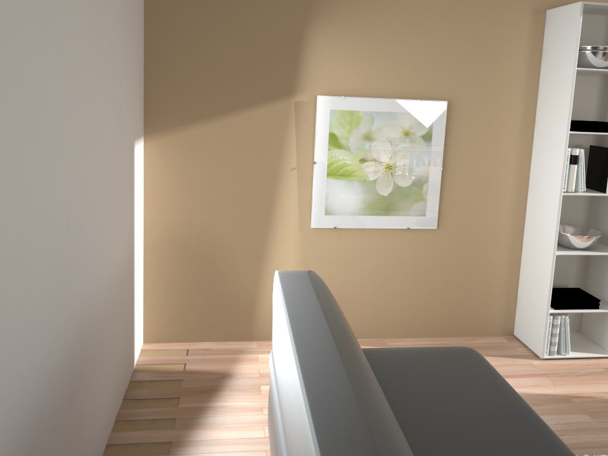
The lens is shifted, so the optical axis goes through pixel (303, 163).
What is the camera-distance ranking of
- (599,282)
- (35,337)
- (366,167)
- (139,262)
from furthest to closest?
(599,282)
(366,167)
(139,262)
(35,337)

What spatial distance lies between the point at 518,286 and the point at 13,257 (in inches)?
124

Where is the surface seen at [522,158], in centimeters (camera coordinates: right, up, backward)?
(141, 3, -338)

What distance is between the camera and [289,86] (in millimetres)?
3123

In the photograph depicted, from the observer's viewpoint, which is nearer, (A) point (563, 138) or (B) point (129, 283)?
(B) point (129, 283)

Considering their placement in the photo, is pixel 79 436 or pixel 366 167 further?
pixel 366 167

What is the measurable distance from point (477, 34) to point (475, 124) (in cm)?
56

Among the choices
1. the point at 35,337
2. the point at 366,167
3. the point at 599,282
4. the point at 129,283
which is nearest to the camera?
the point at 35,337

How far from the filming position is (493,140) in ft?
11.0

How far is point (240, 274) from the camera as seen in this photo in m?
3.24

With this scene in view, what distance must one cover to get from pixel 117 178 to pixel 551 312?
264 cm

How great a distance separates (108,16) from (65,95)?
658mm

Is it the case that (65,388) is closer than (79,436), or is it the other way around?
(65,388)

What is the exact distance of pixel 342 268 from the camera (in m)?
3.32

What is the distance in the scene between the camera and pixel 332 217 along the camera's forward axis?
3244 mm

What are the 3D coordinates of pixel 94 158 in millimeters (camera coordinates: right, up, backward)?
(-798, 20, -1987)

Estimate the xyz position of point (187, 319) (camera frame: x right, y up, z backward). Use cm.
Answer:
(-72, -97, -324)

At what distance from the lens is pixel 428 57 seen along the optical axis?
3.21m

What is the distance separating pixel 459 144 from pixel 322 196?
36.7 inches

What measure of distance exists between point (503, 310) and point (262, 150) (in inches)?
76.7

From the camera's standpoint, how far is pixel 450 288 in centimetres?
344

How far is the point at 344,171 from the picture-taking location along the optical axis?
321 centimetres

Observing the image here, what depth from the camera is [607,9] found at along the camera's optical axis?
311 centimetres
